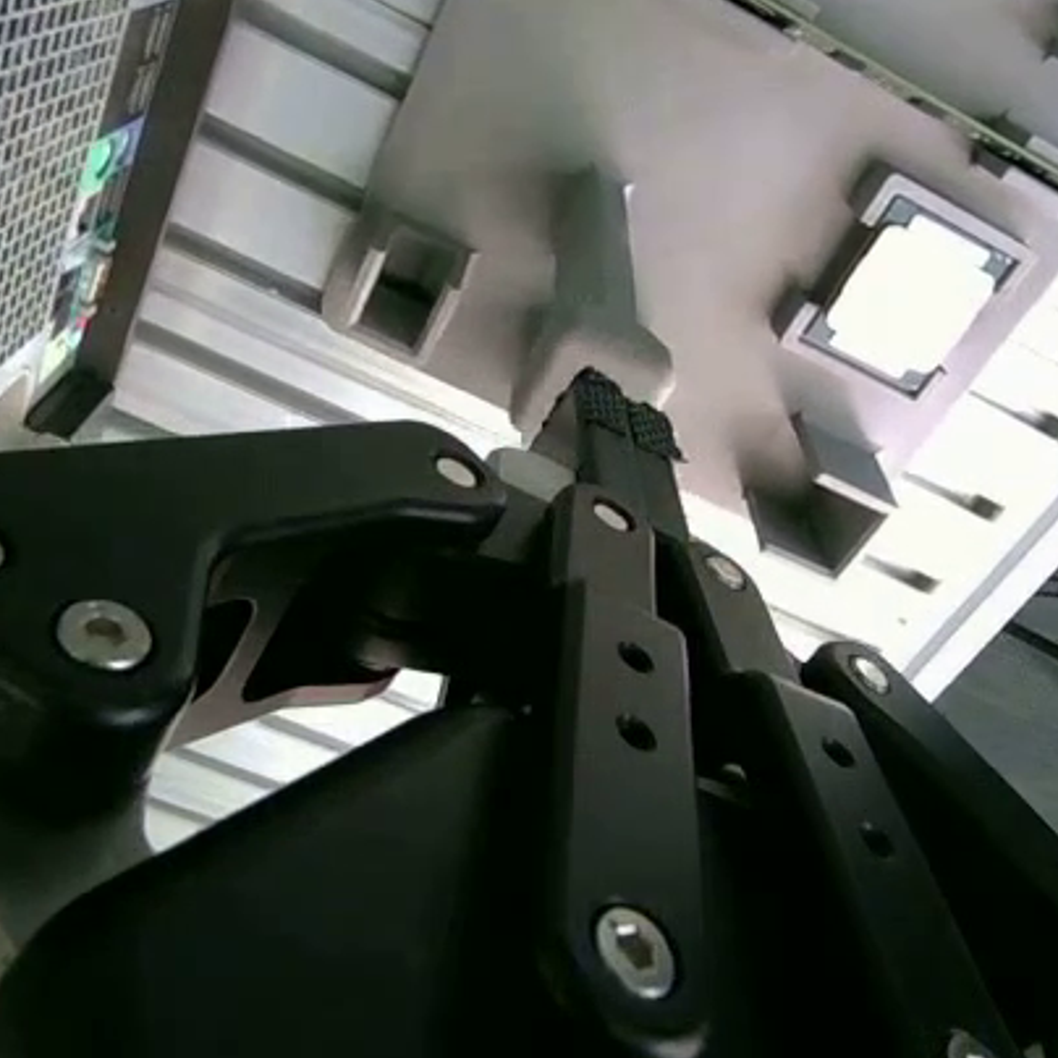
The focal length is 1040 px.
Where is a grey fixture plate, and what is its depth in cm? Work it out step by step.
Pixel: (564, 64)
Edge pixels: (442, 16), (1046, 284)
Size in the image = √((1046 - 442)² + (284 - 16)²) = 661 px
Physical size ≈ 21.5 cm
Depth = focal length · physical size / size in the image = 1040 · 21.5 / 661 = 33.8 cm
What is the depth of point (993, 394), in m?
0.378
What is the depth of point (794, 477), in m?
0.391
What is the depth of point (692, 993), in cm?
6.3
